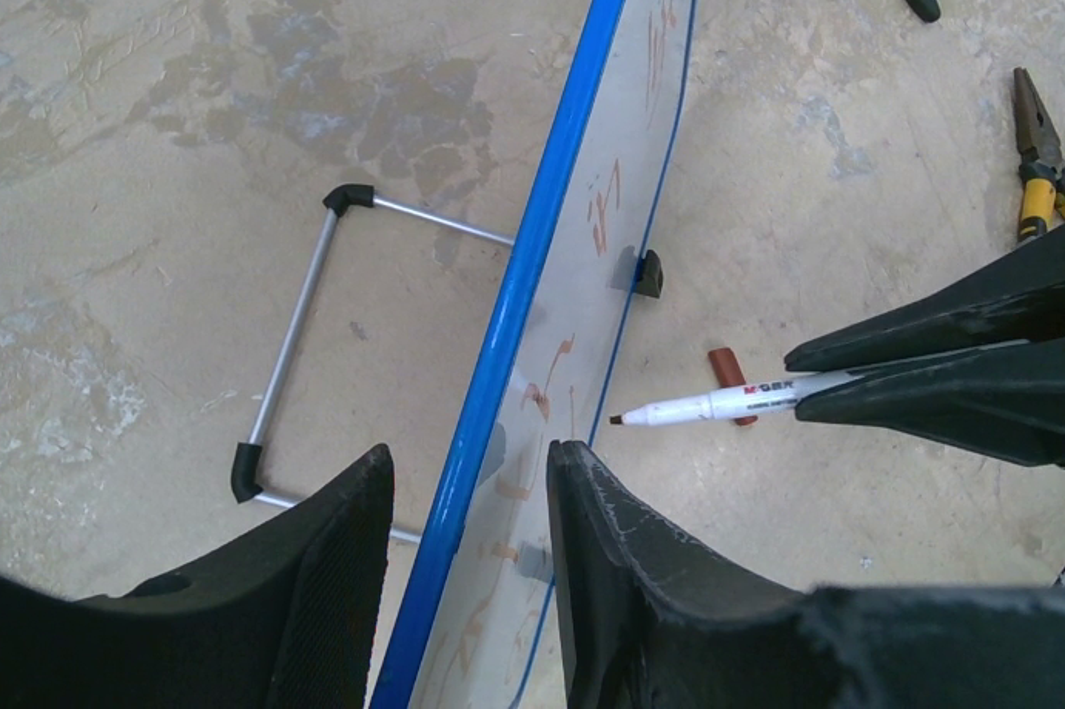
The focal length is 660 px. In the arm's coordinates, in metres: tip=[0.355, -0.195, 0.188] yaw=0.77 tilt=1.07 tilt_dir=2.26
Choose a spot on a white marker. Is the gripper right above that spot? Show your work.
White marker: pixel (754, 399)
Where the gripper would land: (481, 453)
Offset right in the image ≈ 0.087 m
Offset up in the image ≈ 0.020 m
Image right, in the arm's axes = (cos(yaw), sin(yaw)) = (cos(0.77), sin(0.77)) = (0.718, 0.696)
Image up, in the arm's axes = (-sin(yaw), cos(yaw)) = (-0.696, 0.718)
Move = offset right × image right + offset up × image up = 0.087 × (0.718, 0.696) + 0.020 × (-0.696, 0.718) = (0.049, 0.075) m
New position = tip + move = (0.355, -0.195) + (0.049, 0.075) = (0.404, -0.120) m
Distance to move = √(0.049² + 0.075²) = 0.090 m
Lined up (within 0.02 m)? 0.090 ≥ 0.02, so no
